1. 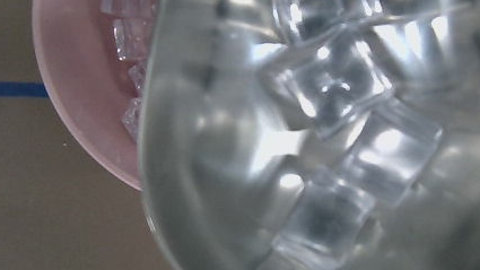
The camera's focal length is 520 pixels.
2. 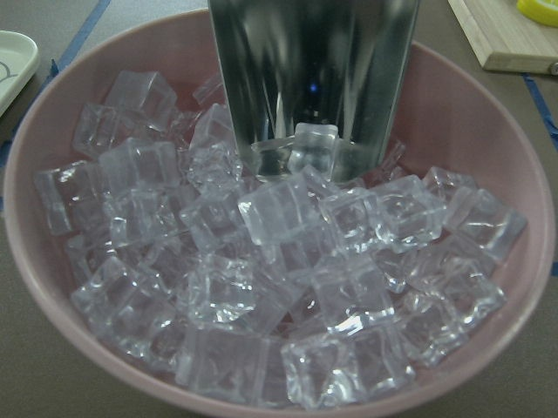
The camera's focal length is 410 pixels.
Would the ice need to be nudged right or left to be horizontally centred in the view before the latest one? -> left
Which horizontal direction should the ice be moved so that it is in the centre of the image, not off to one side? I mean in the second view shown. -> left
